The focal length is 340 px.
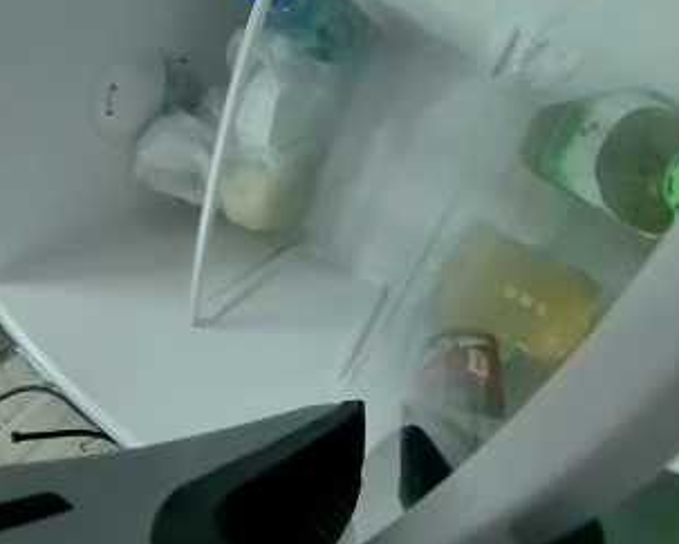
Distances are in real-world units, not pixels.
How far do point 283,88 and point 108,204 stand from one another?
12.32 inches

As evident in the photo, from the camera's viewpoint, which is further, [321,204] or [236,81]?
[321,204]

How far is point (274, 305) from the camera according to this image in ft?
1.62

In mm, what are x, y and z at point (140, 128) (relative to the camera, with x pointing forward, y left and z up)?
(415, 281, 189)

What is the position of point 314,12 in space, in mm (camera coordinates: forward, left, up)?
(302, 34, 277)

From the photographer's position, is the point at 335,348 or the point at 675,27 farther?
the point at 335,348

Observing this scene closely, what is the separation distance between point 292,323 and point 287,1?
39.4 cm

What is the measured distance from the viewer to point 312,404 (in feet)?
1.25

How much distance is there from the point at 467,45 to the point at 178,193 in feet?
1.44

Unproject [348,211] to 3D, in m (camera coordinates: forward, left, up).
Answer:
(0.590, -0.015, 0.107)

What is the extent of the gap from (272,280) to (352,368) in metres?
0.19

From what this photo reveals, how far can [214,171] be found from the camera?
0.30 meters

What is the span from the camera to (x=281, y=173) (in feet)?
1.44

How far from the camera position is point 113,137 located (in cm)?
39.3

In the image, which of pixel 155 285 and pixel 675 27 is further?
pixel 155 285

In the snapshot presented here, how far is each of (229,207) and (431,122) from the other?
325 millimetres

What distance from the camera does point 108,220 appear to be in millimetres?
457

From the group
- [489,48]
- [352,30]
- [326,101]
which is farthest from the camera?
[326,101]

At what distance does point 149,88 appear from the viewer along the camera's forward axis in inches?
15.42

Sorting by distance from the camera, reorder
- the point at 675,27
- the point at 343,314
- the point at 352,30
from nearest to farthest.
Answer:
the point at 675,27
the point at 352,30
the point at 343,314

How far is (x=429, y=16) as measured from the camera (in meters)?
0.29

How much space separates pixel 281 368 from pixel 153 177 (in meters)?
0.30

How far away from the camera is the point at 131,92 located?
37.3cm
